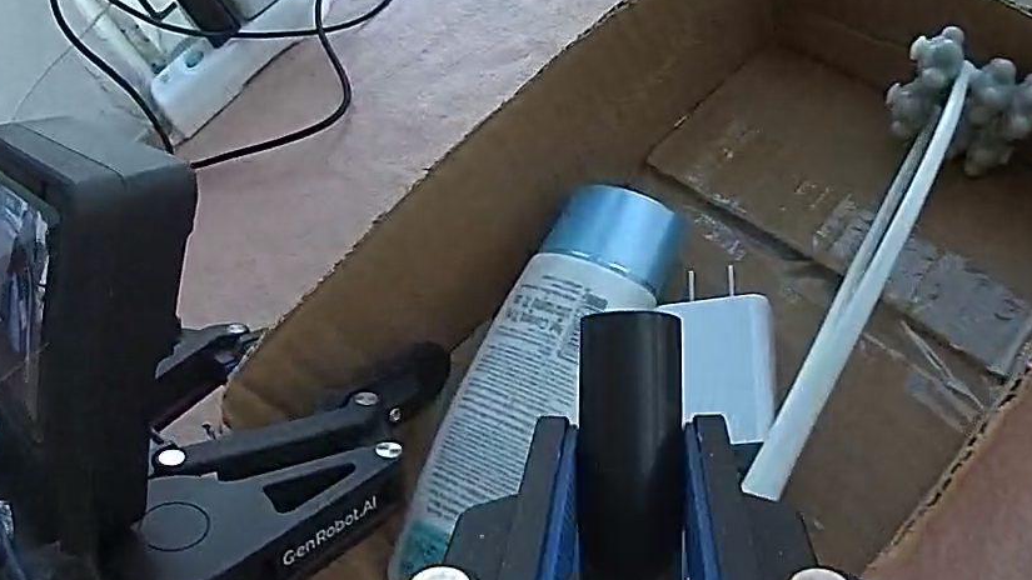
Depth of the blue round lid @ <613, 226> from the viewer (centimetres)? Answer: 24.2
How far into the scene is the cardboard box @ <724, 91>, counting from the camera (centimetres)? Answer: 30.1
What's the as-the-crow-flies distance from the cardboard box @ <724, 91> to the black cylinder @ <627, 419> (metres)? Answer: 0.209
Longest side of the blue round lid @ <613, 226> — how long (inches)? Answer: 1.6
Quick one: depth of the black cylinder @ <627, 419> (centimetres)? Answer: 11.4
